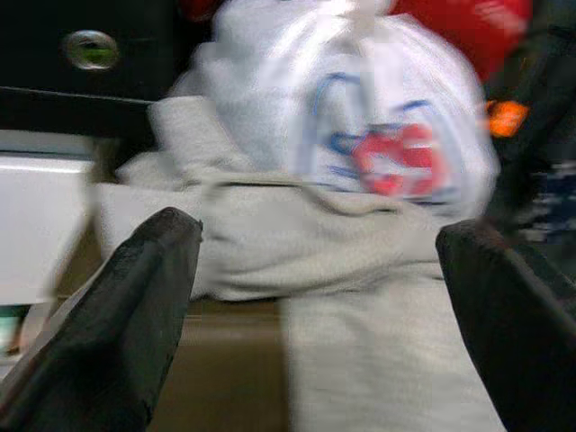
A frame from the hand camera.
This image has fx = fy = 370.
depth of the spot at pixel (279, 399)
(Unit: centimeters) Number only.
23.7
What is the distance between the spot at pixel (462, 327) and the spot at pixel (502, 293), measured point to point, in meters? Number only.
0.021
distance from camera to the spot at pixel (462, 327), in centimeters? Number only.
9.0
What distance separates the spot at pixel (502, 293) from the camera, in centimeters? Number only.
7.3
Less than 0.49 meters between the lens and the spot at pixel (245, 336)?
Yes
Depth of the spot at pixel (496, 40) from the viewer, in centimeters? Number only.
39.8
